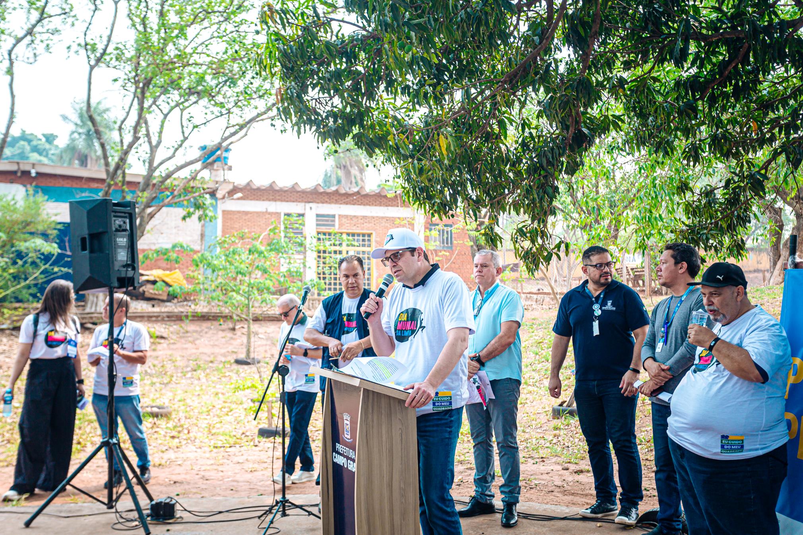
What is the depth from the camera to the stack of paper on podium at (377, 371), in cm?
345.7
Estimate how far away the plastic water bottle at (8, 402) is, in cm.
614.8
